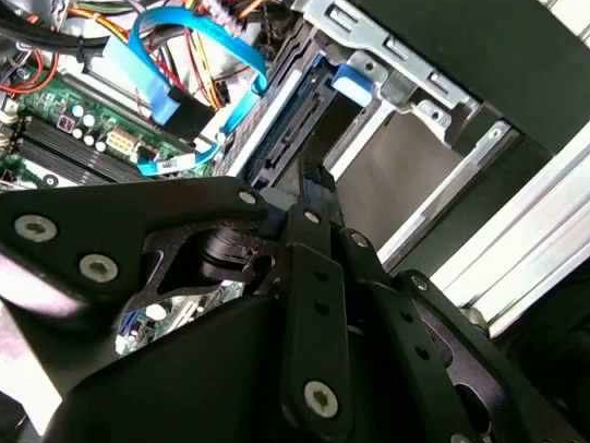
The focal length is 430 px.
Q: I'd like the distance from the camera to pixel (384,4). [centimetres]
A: 14.4
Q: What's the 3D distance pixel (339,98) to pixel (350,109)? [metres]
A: 0.007
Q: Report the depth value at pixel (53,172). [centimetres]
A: 33.4
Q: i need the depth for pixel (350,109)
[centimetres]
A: 18.3
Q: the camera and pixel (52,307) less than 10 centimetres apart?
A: Yep
